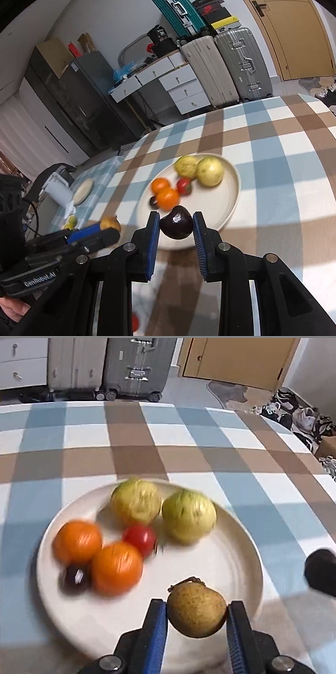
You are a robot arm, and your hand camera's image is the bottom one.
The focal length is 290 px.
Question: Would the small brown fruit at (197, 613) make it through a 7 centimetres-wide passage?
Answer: yes

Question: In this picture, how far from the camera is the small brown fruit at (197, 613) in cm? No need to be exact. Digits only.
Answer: 12

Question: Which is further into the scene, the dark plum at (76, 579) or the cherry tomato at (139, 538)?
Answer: cherry tomato

